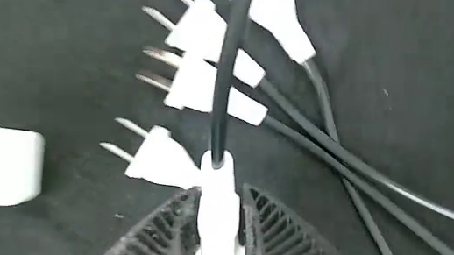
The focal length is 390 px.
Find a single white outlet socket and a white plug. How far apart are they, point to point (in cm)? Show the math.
Single white outlet socket: at (0, 165), depth ~ 16.2 cm
White plug: at (216, 235), depth ~ 12.0 cm
Gap across the image ~ 9.5 cm
Depth gap = 16.2 - 12.0 = 4.2 cm
Total distance = sqrt(gap across the image**2 + depth gap**2) = sqrt(9.5**2 + 4.2**2) = 10.4 cm
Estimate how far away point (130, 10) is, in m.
0.165
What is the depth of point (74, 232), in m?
0.176
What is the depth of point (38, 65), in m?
0.164
